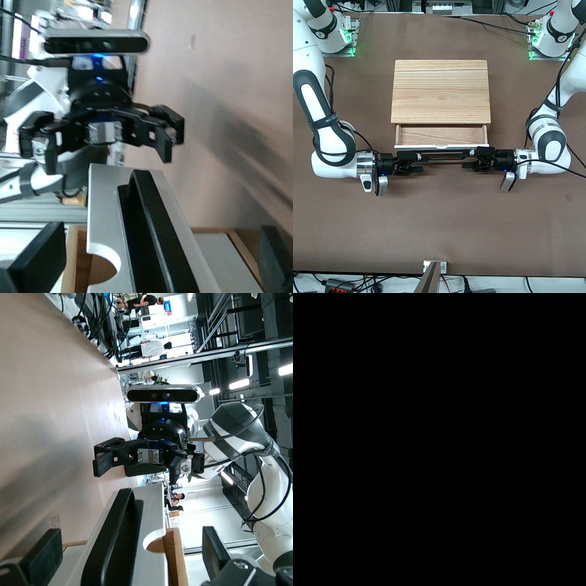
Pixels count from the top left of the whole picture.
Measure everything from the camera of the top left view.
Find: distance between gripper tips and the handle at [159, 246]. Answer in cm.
~0.9 cm
